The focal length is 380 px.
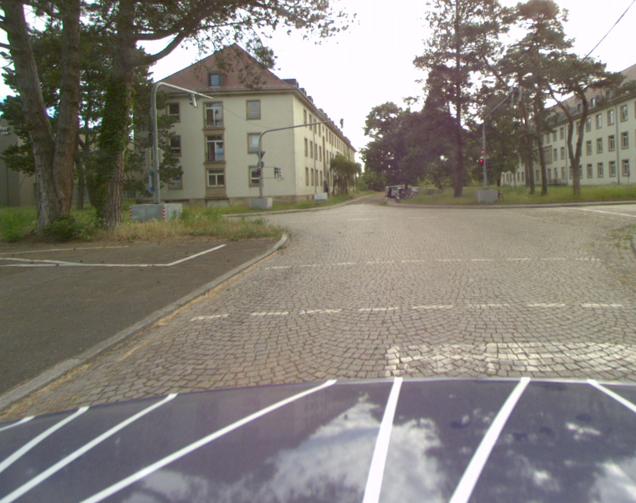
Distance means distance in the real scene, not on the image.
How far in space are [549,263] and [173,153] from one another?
39454 mm

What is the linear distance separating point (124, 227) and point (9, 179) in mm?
39701

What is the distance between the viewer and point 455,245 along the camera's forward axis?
9841mm

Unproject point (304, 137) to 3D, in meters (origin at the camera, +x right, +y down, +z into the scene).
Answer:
(-1.30, -13.04, 43.12)

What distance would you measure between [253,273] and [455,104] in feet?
85.8

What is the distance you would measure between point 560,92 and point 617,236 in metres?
17.3

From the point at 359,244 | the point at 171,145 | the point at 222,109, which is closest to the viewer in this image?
the point at 359,244

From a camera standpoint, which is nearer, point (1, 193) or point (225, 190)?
point (225, 190)

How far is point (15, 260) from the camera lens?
11.2 metres

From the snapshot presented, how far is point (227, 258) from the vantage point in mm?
10222

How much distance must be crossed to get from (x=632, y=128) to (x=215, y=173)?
4929 cm

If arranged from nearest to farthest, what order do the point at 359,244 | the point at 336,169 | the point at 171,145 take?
the point at 359,244
the point at 171,145
the point at 336,169

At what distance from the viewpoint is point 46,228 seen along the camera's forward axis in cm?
1357

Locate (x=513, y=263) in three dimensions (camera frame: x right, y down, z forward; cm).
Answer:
(410, 29, 734)

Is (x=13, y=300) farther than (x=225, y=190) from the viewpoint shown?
No

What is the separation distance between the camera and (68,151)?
43.8 ft

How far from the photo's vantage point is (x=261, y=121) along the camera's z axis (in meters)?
39.8

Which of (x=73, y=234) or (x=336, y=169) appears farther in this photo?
(x=336, y=169)

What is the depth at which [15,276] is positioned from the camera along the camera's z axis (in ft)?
30.4

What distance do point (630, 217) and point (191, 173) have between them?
39.2m

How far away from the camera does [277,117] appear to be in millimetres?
39403

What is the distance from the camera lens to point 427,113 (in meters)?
29.5

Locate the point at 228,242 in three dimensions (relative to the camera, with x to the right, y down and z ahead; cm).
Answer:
(-250, -33, 1208)
